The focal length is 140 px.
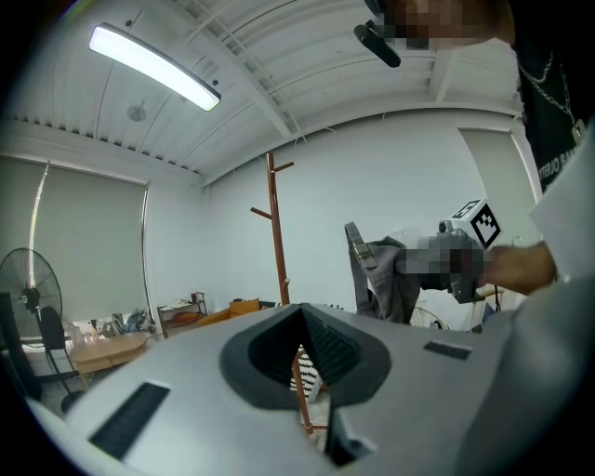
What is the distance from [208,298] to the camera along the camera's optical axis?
6.970ft

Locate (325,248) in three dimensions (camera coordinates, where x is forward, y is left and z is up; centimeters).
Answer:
(152.6, -30.5, -12.4)

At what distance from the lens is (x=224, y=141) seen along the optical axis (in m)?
1.658

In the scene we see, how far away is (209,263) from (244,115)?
237.3 cm

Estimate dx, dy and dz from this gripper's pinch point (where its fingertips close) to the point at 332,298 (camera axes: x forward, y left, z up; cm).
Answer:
(133.7, -36.7, -62.6)

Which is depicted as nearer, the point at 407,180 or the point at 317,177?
the point at 407,180

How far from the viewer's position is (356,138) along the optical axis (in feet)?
4.752

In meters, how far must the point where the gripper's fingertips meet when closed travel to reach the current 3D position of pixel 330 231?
1.456

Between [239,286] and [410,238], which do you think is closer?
[410,238]

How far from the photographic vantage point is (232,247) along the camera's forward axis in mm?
2075

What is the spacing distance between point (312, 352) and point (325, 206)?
156.8cm

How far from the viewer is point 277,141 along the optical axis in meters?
1.664

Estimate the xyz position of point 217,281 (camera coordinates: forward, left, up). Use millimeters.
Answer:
(2170, 1406, -760)

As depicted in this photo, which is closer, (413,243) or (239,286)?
(413,243)

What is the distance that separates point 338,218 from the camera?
1.492m

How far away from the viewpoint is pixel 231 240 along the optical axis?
6.892ft

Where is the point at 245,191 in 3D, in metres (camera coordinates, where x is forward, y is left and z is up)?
(2.062, 0.821, 0.715)

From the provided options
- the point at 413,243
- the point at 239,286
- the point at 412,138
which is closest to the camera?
the point at 413,243

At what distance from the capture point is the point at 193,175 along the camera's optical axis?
7.077 feet

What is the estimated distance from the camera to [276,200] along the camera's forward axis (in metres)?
0.580

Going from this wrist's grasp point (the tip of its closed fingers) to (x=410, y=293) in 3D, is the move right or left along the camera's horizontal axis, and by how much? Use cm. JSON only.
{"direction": "right", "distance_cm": 17.9}

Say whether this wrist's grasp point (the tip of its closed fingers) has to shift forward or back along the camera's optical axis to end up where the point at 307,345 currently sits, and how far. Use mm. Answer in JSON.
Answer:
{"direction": "back", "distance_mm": 20}

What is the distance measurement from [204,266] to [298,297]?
1.817m

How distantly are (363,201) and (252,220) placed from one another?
1489mm

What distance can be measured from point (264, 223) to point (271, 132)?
1.310 meters

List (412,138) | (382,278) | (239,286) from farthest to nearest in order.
(239,286) → (412,138) → (382,278)

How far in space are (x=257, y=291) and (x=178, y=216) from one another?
182.6 cm
